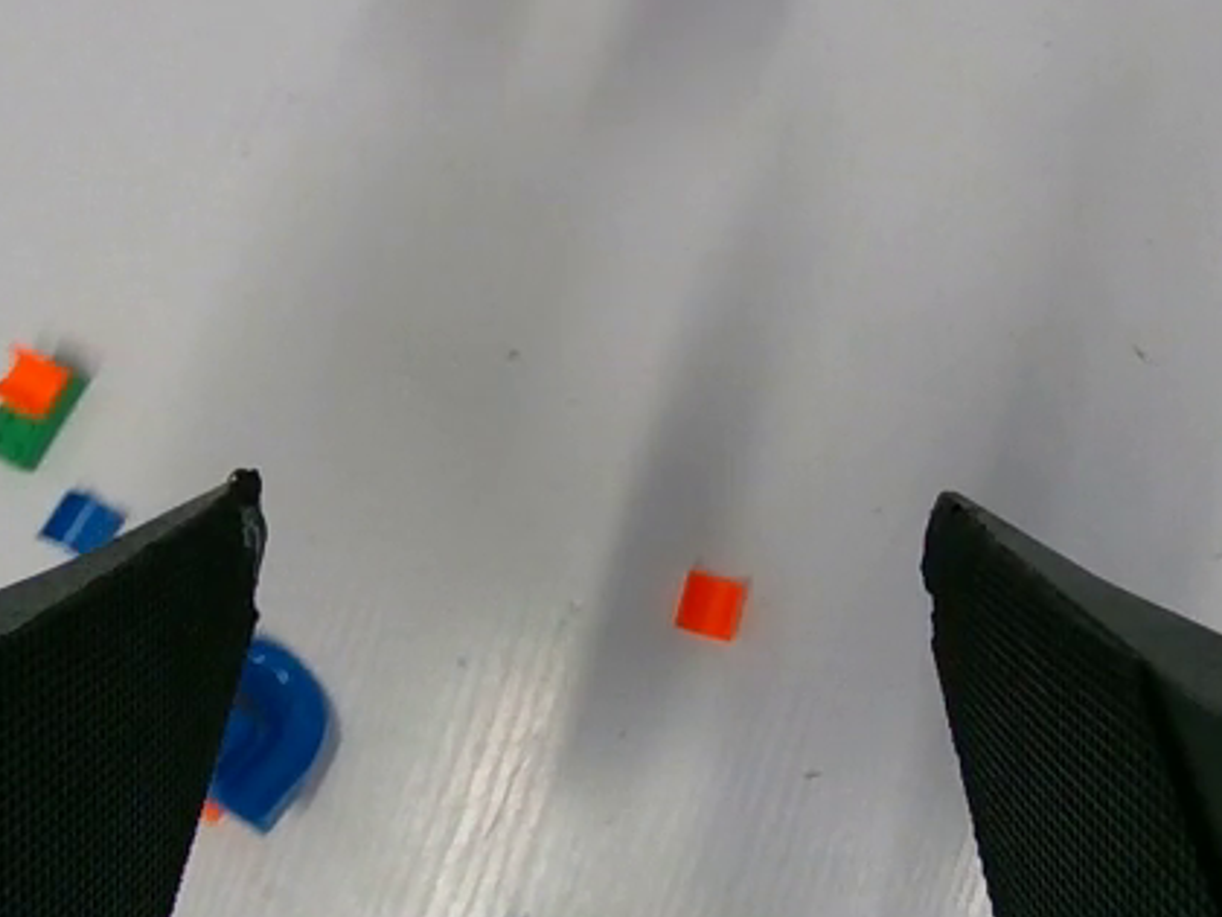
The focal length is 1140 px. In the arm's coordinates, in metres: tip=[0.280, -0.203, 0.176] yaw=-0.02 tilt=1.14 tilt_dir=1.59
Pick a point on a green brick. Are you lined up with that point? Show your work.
Green brick: pixel (13, 438)
Where the gripper would land, going straight down: (669, 598)
Error right in the picture ≈ -0.191 m
Error up in the picture ≈ 0.043 m
Picture right, in the arm's axes = (cos(yaw), sin(yaw)) = (cos(-0.02), sin(-0.02)) = (1.000, -0.020)
Picture up, in the arm's axes = (-sin(yaw), cos(yaw)) = (0.020, 1.000)
Move = error right × picture right + error up × picture up = -0.191 × (1.000, -0.020) + 0.043 × (0.020, 1.000) = (-0.190, 0.047) m
New position = tip + move = (0.280, -0.203) + (-0.190, 0.047) = (0.090, -0.156) m
Length of the move = √((-0.190)² + 0.047²) = 0.196 m
Lined up (within 0.02 m)? 0.196 ≥ 0.02, so no
